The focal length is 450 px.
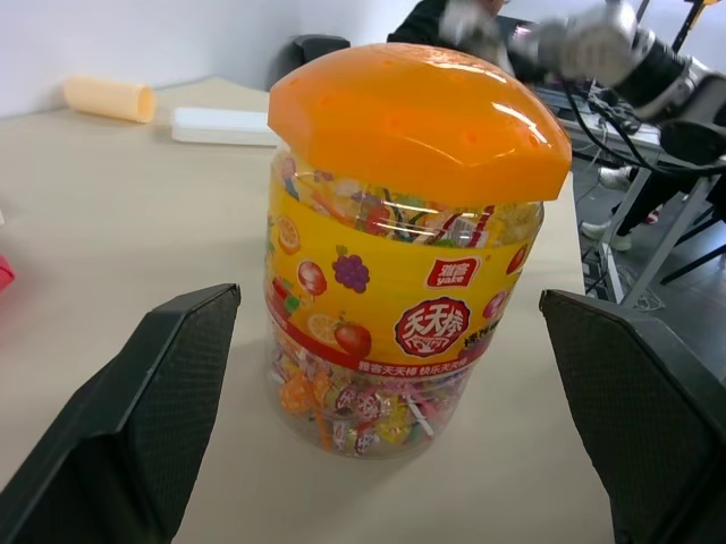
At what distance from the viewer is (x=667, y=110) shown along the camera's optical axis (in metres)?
0.39

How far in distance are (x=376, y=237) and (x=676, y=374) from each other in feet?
0.28

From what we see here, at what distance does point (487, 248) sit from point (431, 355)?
0.05 meters

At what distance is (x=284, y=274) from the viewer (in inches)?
6.51

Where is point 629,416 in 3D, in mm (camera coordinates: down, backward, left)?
(23, -70, -42)

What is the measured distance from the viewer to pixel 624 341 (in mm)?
72

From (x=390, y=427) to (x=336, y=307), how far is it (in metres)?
0.08

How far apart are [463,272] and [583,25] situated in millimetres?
345

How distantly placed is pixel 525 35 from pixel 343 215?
0.37 metres

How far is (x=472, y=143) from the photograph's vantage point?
0.12 m

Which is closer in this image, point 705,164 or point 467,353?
point 467,353

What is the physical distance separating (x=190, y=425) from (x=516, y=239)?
0.11 m

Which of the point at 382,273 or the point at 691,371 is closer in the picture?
the point at 691,371

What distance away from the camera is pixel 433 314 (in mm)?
152

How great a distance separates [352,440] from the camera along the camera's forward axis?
21.2 centimetres

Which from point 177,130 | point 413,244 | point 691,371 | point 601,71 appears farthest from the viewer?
point 177,130

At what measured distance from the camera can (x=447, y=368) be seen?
0.580 ft

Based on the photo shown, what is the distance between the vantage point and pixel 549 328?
0.334 feet

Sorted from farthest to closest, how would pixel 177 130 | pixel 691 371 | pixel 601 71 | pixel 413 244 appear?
pixel 177 130
pixel 601 71
pixel 413 244
pixel 691 371

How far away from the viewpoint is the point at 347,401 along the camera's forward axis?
192 millimetres

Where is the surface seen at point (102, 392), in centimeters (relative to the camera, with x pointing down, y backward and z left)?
(1.6, -5.9, 3.5)

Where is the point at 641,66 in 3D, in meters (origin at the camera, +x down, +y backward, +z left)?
(-0.178, -0.377, -0.238)

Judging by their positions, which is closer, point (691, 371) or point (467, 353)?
point (691, 371)
